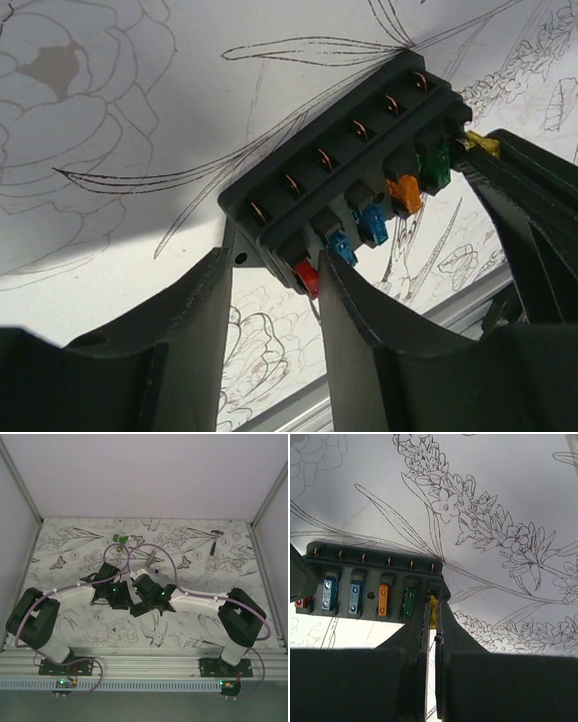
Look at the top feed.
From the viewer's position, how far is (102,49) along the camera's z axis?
0.108 meters

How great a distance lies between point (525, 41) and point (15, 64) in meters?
0.219

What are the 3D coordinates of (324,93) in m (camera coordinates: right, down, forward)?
(0.013, -0.044, 0.159)

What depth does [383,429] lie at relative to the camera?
0.063m

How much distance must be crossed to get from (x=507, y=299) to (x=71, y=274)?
39.9 centimetres

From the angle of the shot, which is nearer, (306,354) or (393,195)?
(393,195)

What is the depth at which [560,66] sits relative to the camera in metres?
0.251

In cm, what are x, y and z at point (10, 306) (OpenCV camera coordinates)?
(-8.4, 2.7, 13.2)

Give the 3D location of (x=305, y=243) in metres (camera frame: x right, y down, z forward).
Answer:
(0.005, 0.009, 0.152)

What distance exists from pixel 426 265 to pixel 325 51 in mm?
187

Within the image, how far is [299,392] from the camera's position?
0.966 feet

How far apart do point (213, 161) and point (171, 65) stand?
3.6 centimetres

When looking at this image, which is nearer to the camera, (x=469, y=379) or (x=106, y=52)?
(x=469, y=379)

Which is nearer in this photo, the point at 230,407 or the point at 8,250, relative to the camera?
the point at 8,250

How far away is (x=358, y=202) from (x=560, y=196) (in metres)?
0.062

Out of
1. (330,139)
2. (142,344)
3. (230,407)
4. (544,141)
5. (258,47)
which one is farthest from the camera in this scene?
(544,141)

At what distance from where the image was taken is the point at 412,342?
2.84 inches

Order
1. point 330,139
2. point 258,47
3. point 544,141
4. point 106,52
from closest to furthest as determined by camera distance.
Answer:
1. point 106,52
2. point 258,47
3. point 330,139
4. point 544,141

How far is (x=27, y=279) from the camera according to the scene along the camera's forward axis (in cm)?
13.1

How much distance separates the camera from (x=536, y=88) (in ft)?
0.814

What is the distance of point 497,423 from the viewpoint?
3.7 cm

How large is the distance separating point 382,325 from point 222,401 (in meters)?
0.180

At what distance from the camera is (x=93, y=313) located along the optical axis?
153 mm
